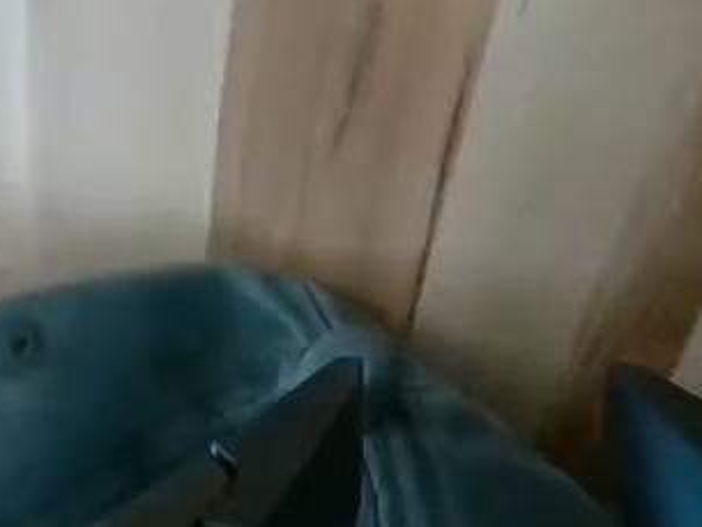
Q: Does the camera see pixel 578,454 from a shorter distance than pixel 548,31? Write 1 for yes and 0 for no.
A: 0
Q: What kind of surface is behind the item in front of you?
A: Wooden planks in light and brown tones
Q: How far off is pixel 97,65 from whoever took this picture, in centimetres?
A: 14.0 cm
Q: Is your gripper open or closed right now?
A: Open
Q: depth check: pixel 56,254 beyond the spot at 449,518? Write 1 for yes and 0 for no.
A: 1
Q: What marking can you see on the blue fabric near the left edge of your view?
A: A small, dark round spot like an eyelet
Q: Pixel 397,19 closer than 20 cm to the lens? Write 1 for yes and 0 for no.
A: 1
